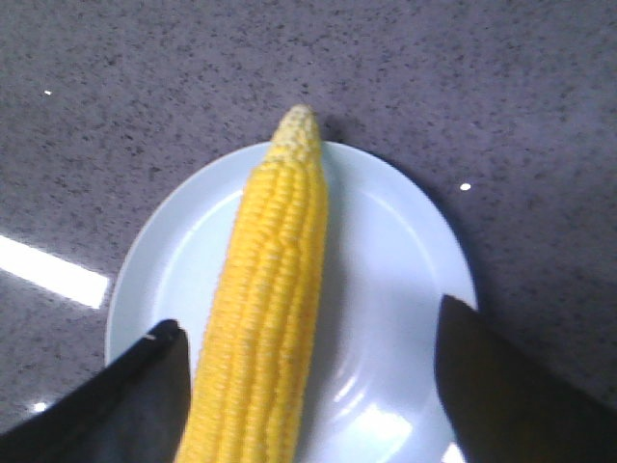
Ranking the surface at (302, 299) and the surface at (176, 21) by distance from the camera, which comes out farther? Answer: The surface at (176, 21).
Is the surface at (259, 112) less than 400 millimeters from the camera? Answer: Yes.
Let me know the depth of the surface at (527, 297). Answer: Approximately 205 millimeters.
